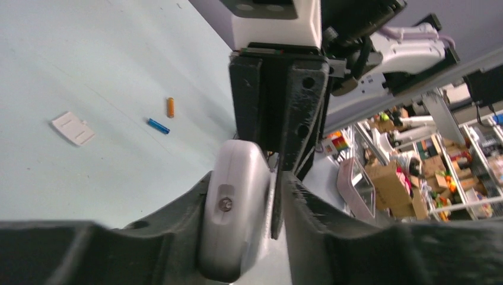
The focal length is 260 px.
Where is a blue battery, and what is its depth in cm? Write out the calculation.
Pixel: (152, 123)
Opposite edges: (148, 121), (168, 132)
Apparent size = √((168 − 148)² + (132 − 121)²) = 23 px
Real size ≈ 4.1 cm
Depth = focal length × real size ÷ apparent size = 260 × 4.1 ÷ 23 = 46.3 cm
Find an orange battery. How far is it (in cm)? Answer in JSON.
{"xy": [170, 99], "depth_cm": 52.3}
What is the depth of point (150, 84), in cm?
51.3
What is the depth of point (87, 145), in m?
0.383
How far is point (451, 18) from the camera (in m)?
0.644
